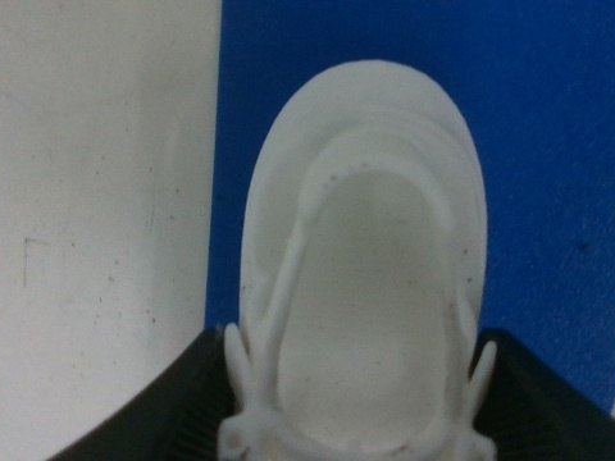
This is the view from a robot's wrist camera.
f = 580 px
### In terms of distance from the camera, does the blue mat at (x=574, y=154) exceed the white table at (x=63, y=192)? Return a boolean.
false

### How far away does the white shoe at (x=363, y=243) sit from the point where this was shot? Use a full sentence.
From where the picture was taken, the white shoe at (x=363, y=243) is about 4.9 inches away.

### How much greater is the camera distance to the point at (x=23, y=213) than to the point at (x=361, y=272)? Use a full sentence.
Behind the point at (x=361, y=272), at a greater camera distance, sits the point at (x=23, y=213), by 1.0 inches.

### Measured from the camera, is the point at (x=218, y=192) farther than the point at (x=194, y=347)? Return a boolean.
true

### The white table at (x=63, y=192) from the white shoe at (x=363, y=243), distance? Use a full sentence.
The white table at (x=63, y=192) and the white shoe at (x=363, y=243) are 3.1 inches apart.

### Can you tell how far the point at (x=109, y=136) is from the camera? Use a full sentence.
In this image, the depth of the point at (x=109, y=136) is roughly 5.6 inches.

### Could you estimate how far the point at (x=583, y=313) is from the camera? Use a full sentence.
The camera is separated from the point at (x=583, y=313) by 4.9 inches.

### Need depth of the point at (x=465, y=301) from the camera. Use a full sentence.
The point at (x=465, y=301) has a depth from the camera of 5.1 inches.

